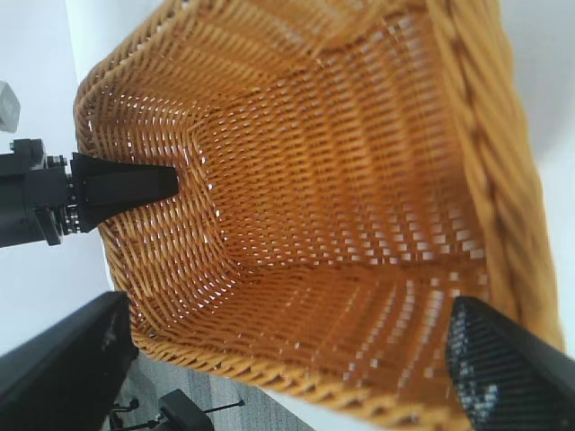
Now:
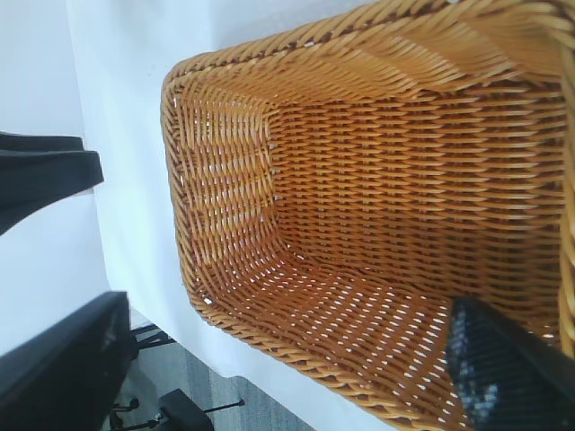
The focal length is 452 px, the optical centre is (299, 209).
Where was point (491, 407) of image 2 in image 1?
on the gripper
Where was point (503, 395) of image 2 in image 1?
on the gripper
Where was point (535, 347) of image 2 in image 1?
on the gripper
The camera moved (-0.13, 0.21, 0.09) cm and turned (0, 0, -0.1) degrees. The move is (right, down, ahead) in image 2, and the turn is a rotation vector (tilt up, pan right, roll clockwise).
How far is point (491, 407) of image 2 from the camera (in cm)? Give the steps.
In image 1: it moves with the camera, so can't triangulate
Depth ≈ 9.9 cm
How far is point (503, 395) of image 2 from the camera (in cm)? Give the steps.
In image 1: it moves with the camera, so can't triangulate
Depth ≈ 9.5 cm
